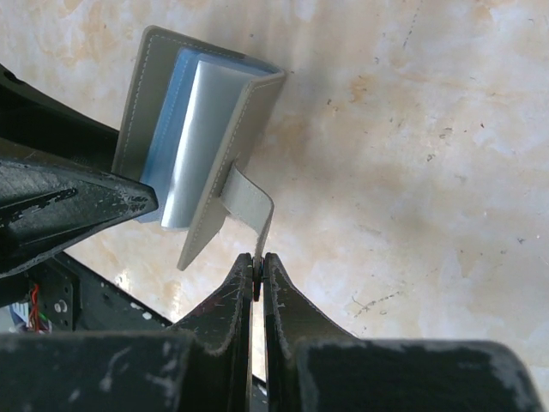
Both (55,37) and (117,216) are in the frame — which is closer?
(117,216)

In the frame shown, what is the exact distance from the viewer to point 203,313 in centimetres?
8.6

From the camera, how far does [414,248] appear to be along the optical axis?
0.635ft

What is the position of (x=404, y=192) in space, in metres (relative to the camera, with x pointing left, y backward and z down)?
(-0.067, -0.191, -0.007)

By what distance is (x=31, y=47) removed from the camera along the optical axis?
1.129 feet

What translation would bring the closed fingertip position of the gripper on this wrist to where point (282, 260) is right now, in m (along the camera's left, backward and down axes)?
(-0.011, -0.090, 0.013)

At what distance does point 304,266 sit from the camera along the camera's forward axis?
231mm

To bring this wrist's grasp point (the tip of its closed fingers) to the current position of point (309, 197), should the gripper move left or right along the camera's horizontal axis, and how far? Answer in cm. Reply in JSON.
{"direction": "right", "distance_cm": 2.6}

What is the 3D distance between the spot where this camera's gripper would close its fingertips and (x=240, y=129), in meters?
0.061

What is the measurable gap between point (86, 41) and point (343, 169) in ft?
0.797

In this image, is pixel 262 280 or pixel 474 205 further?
pixel 474 205

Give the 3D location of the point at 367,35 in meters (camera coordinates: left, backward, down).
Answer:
(-0.047, -0.186, -0.086)

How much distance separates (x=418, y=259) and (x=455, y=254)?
1.8cm

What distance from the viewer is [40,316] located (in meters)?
0.410

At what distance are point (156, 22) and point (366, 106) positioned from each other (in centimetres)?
16.4

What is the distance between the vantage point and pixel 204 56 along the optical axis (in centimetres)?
17.4

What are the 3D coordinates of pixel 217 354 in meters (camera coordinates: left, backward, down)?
(0.006, -0.042, 0.017)

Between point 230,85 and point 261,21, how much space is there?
0.214 ft

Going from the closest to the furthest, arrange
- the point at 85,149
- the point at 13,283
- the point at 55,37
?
the point at 85,149 < the point at 55,37 < the point at 13,283

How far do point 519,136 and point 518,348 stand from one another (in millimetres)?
100

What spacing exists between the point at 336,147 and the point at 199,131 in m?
0.075

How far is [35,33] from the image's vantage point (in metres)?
0.335

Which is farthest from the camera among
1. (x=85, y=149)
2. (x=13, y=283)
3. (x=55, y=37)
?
(x=13, y=283)

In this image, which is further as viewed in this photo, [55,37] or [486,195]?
[55,37]

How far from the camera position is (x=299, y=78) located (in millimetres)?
209

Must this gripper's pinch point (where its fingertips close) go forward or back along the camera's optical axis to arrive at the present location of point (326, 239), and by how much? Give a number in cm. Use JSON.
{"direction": "forward", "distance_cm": 7.1}

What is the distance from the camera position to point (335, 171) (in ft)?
0.685
